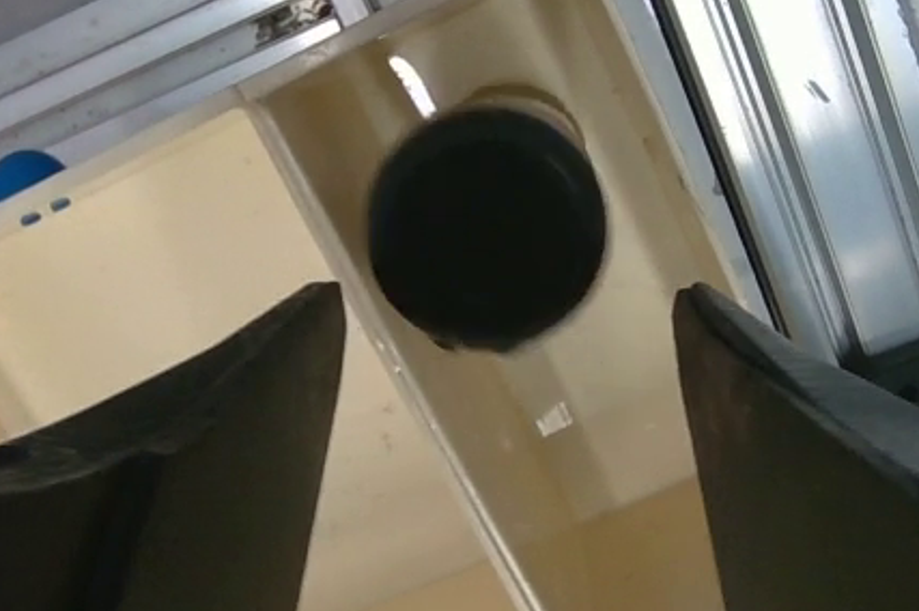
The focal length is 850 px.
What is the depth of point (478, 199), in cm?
13.5
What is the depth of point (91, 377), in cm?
26.1
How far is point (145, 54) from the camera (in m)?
0.27
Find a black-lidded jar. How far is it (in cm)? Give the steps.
Position in the image: (483, 224)
Edge pixels: (373, 275), (599, 178)
Size in pixels = √((599 − 373)² + (275 − 178)²) = 246 px
Real size ≈ 4.0 cm
Depth = focal length × real size / size in pixels = 850 × 4.0 / 246 = 13.8 cm
